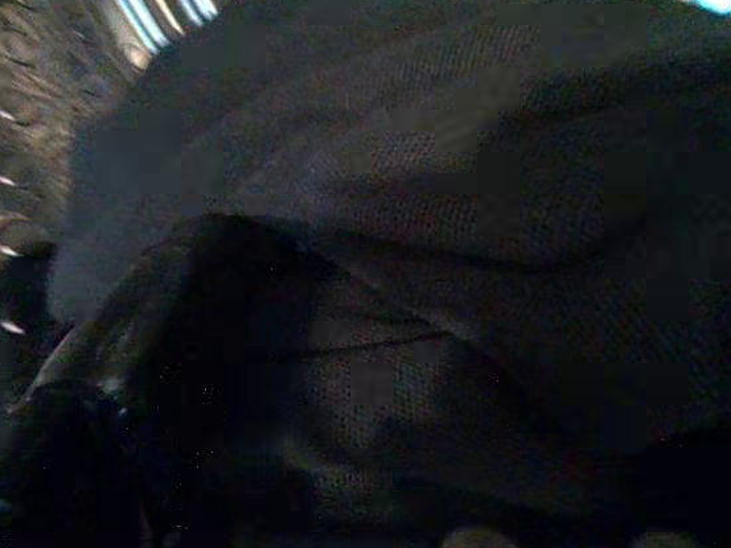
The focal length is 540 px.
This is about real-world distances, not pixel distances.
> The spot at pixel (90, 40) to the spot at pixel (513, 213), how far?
41.8 cm
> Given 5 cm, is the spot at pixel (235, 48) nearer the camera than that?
no
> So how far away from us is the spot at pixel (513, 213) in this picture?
6.8 cm
